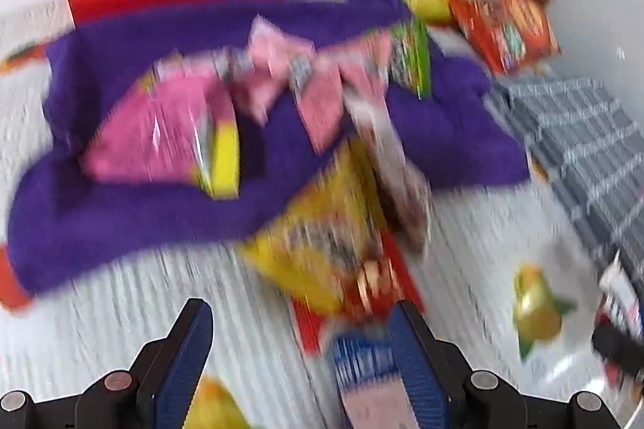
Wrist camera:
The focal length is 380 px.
The yellow chip bag at [312, 251] — real length? Tell me briefly.
around 7.7 cm

Quick one: depth of the purple towel? Tell me briefly.
17.4 cm from the camera.

the depth at the yellow chip bag at [312, 251]? Tell me briefly.
Around 18.3 cm.

